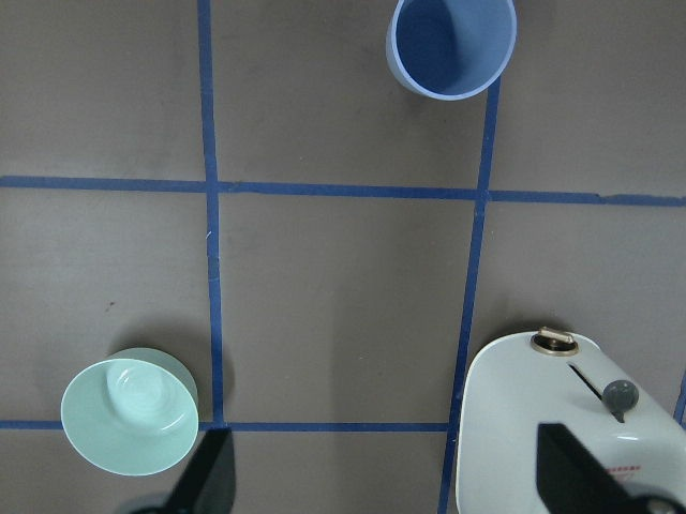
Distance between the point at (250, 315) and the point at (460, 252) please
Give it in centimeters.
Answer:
It comes to 20.3 cm.
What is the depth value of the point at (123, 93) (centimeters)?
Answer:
I'd estimate 40.1 cm.
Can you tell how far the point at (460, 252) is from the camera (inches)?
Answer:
About 17.9 in from the camera.
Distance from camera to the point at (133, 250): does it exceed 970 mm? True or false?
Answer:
false
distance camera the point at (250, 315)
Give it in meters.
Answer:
About 0.462 m.
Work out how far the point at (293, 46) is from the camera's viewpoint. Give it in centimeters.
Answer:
Depth: 39.8 cm.
